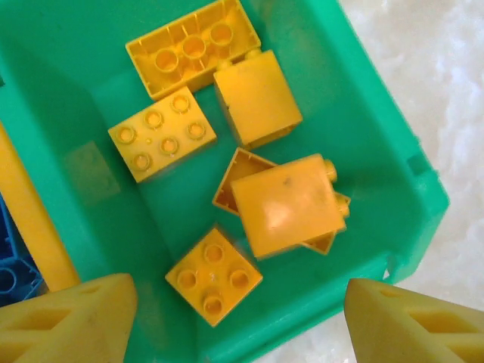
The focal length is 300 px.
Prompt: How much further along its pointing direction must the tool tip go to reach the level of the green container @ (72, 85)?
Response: 85 mm

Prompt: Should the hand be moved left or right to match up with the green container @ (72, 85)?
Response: left

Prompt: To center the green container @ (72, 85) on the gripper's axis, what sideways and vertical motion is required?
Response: 84 mm left, 52 mm up

